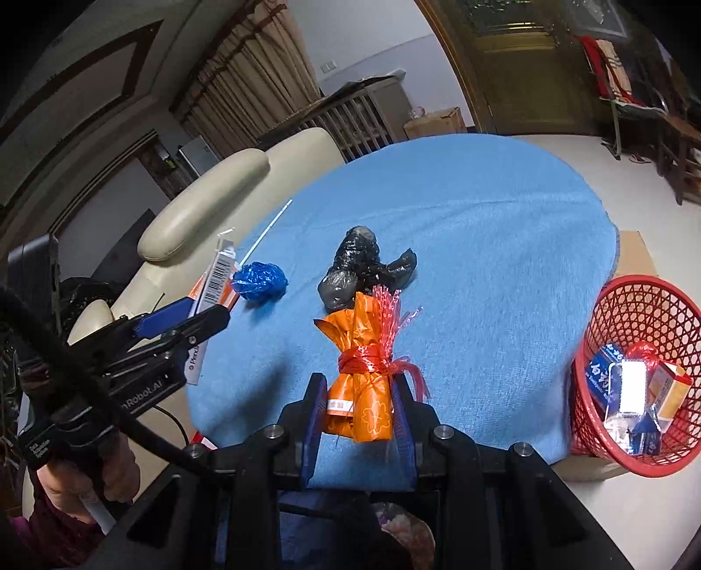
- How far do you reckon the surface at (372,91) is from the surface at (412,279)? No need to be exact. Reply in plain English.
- Straight-line distance, the surface at (372,91) to the surface at (412,279): 209 centimeters.
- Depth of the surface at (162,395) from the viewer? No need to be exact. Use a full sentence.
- Along the camera's viewing axis, the surface at (162,395) is 11 centimeters out.
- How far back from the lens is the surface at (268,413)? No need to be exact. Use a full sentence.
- In this image, the depth of the surface at (268,413) is roughly 28 centimeters.
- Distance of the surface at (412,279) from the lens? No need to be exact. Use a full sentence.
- Looking through the camera, the surface at (412,279) is about 31 centimeters away.
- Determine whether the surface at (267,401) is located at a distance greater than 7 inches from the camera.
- Yes.
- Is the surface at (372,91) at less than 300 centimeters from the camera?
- Yes.
